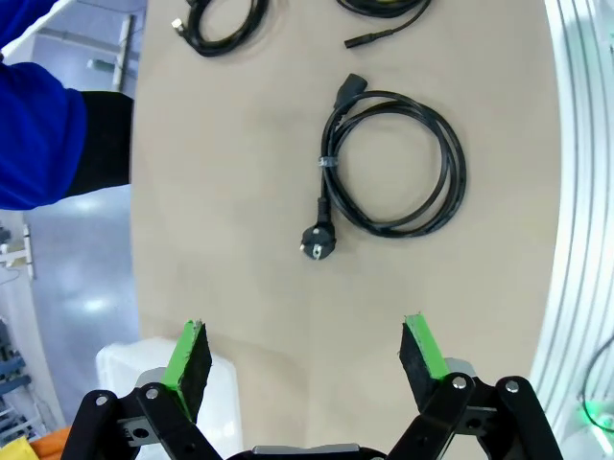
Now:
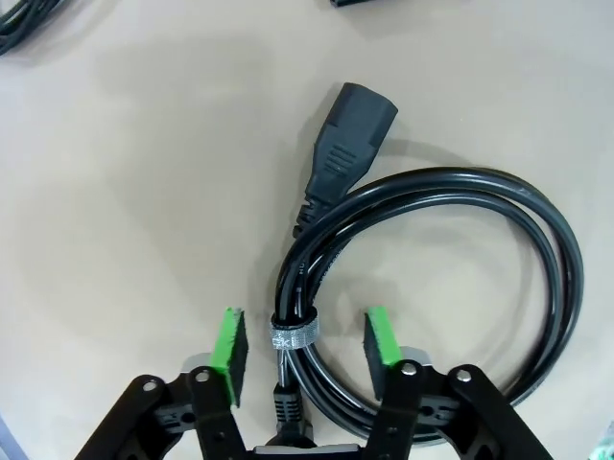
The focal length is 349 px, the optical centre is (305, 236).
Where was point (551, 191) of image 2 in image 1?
[439, 109]
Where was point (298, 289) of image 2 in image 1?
[330, 142]
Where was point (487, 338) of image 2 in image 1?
[417, 179]
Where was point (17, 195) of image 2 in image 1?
[213, 117]
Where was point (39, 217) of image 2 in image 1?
[224, 125]
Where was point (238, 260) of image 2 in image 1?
[310, 138]
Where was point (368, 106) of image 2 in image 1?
[354, 79]
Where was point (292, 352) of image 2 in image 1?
[326, 171]
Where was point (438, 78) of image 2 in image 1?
[385, 70]
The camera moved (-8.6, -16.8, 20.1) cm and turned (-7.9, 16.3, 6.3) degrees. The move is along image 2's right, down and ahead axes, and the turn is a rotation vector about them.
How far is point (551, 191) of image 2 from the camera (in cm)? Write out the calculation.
Same point in image 1: (439, 109)
Lens distortion: too large to triangulate
Estimated depth ≈ 13.1 cm
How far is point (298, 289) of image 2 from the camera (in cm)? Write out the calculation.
Same point in image 1: (330, 142)
Lens distortion: small
With the camera's turn undone = (330, 142) rotated by (7.9, -16.3, -6.3) degrees = (214, 88)
Disparity in y = 88 - 289 = -201 px
Pixels from centre = 88 - 236 = -148 px
Depth = (focal length × move down - pixels from centre × move ahead) / disparity = (349 × (-16.8) - (-148) × 20.1) / (-201) = (-5863.2 - (-2974.8)) / (-201) = -2888.4 / (-201) = 14.4 cm
